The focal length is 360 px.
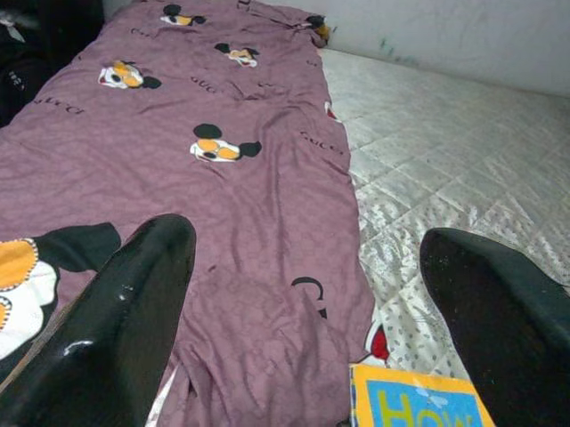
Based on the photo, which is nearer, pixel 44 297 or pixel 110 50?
pixel 44 297

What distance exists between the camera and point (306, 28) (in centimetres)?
121.4

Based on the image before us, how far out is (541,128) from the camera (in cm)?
116.5

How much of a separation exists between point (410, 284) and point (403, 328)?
0.274ft

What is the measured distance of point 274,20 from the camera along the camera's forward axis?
119.3 centimetres

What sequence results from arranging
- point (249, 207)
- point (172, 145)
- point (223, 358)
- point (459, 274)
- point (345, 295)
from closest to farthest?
point (459, 274) < point (223, 358) < point (345, 295) < point (249, 207) < point (172, 145)

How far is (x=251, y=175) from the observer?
0.631 m

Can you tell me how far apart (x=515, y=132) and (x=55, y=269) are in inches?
47.88

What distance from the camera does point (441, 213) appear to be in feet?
2.288

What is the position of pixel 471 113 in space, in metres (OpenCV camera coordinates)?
(0.583, -0.317, 1.137)

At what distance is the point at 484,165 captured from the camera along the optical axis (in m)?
0.882

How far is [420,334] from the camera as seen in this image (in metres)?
0.484

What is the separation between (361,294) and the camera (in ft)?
1.546

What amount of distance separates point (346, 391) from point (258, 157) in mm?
437

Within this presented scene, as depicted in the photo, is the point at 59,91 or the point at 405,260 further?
the point at 59,91

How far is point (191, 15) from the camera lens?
1083 millimetres

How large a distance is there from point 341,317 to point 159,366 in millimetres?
397

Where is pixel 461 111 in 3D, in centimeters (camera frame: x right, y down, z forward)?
(54.6, -31.9, 112.5)

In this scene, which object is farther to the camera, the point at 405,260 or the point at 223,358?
the point at 405,260

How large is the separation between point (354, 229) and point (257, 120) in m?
0.349

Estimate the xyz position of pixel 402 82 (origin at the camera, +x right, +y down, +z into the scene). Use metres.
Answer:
(0.388, -0.444, 1.215)

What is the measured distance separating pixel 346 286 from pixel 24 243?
400 mm

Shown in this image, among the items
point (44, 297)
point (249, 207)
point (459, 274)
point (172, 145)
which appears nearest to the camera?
point (459, 274)
